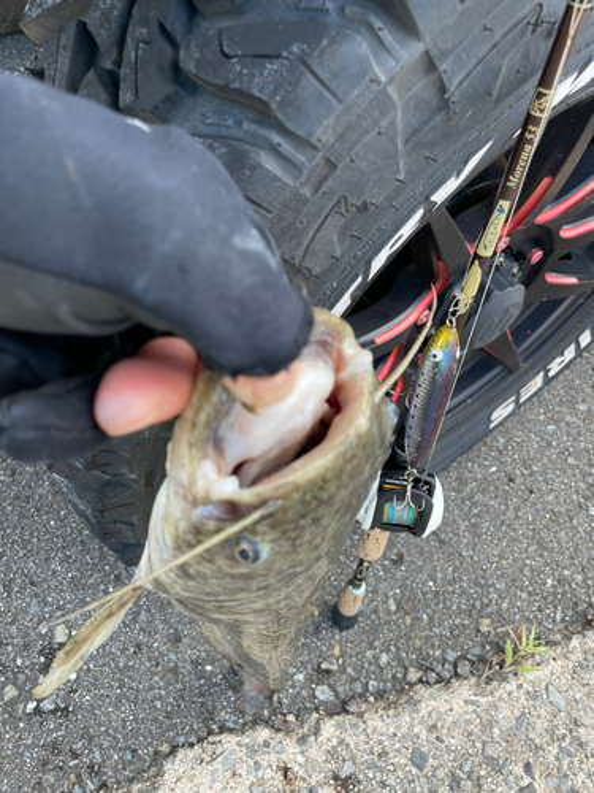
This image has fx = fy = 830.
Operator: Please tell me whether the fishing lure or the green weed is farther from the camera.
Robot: the green weed
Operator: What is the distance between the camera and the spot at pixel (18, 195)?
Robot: around 26.6 cm
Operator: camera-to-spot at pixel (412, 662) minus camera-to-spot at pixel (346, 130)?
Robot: around 25.9 cm
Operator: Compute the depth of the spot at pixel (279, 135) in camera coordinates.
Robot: around 41.7 cm
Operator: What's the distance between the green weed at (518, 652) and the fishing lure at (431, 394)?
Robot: around 29.6 cm
